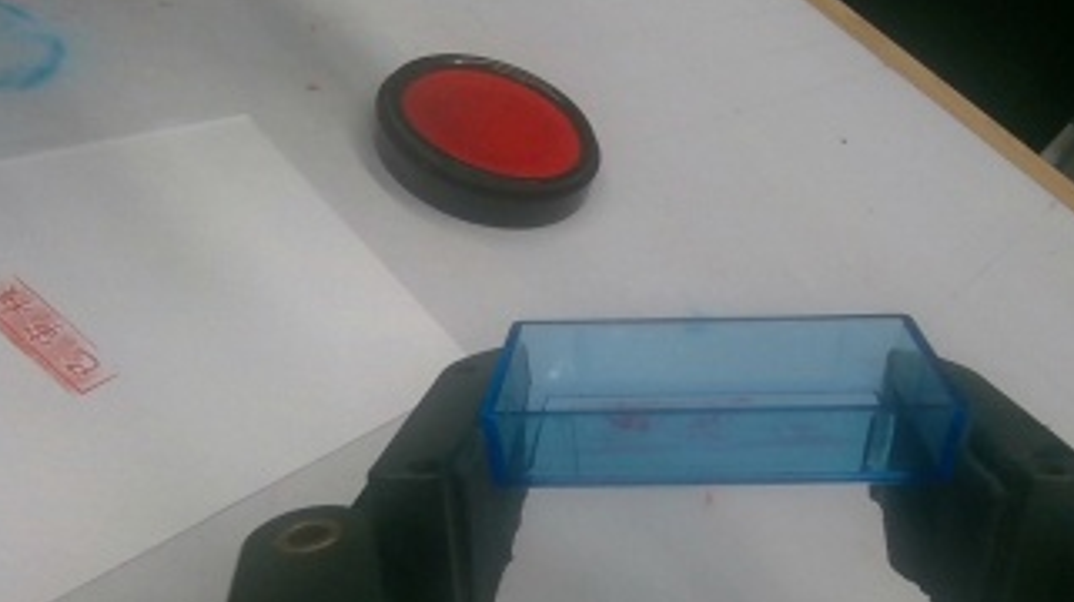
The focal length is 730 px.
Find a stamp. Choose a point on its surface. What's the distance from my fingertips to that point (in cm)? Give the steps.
Where the fingertips would meet: pixel (701, 426), depth: about 11.2 cm
Stamp: pixel (31, 326), depth: about 14.7 cm
Ahead = object depth - fingertip depth = 14.7 - 11.2 = 3.5 cm
Right of the fingertips: about -13.4 cm
Down from the fingertips: about -1.8 cm
Distance = sqrt(ahead^2 + right^2 + down^2) = sqrt(3.5^2 + (-13.4)^2 + (-1.8)^2) = 14.0 cm
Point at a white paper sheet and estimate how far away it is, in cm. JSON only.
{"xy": [259, 336], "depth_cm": 16.4}
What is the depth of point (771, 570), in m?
0.176
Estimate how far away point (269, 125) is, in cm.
20.6
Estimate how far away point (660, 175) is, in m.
0.261
